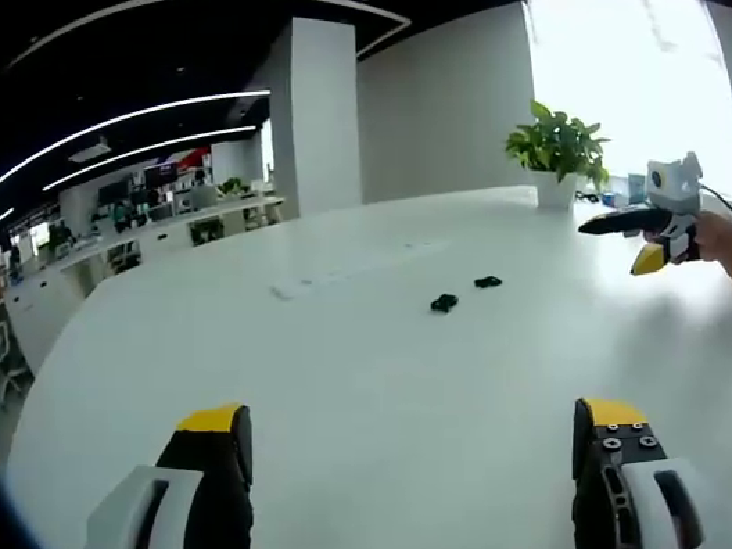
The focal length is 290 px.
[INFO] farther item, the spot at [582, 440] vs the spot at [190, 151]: the spot at [190, 151]
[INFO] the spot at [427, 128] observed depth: 261.8cm
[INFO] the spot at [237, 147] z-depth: 548.7cm
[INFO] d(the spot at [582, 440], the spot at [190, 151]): 704.4cm
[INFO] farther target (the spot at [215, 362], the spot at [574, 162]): the spot at [574, 162]
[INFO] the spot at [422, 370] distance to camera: 20.6cm
